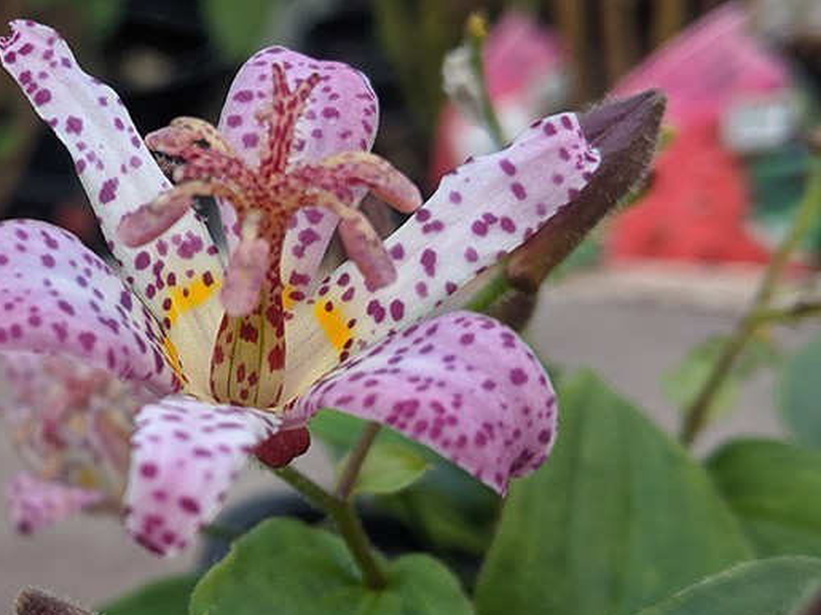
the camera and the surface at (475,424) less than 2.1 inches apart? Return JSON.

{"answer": false}

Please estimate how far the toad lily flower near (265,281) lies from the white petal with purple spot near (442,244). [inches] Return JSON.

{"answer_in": 0.5}

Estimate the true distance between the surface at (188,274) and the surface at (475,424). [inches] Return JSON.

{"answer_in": 1.4}

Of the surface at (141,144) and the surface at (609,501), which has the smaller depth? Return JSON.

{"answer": "surface at (141,144)"}

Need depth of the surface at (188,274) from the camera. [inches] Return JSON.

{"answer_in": 5.5}

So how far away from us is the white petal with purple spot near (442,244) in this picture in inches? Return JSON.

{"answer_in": 5.1}

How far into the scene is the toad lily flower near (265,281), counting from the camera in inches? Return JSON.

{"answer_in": 5.2}

